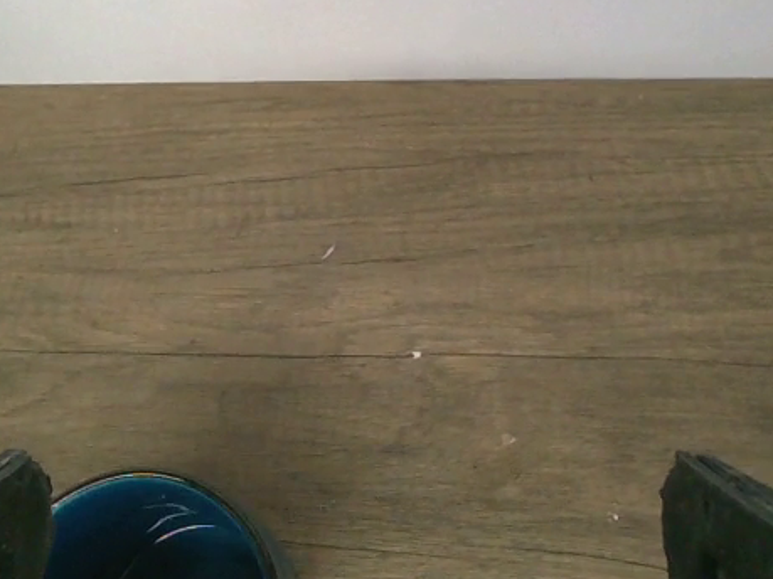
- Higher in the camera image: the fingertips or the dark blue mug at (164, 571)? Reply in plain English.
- The fingertips are higher in the camera image.
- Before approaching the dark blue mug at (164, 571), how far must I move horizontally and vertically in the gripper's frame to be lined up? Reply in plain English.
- To center the dark blue mug at (164, 571) on the tool axis, the gripper moves 7.6 cm left and 15.4 cm down.
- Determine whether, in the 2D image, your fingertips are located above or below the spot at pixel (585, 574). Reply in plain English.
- The fingertips appear above the spot at pixel (585, 574) in the 2D image.
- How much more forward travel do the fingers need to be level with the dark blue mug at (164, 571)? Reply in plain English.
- The approach-axis offset between the TCP and the dark blue mug at (164, 571) is 11.1 cm.
